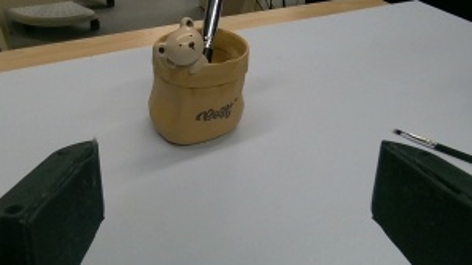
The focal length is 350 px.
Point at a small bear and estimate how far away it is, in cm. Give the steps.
Location: (181, 48)
Edge pixels: (171, 34), (202, 64)
Span in pixels = sqrt((202 - 171)^2 + (64 - 34)^2) = 43 px
Real span: about 3.1 cm
Depth = focal length * real span / span in pixels = 350 * 3.1 / 43 = 25.2 cm
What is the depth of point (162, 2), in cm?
223.4
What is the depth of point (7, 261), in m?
0.064
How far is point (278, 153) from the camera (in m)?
0.301
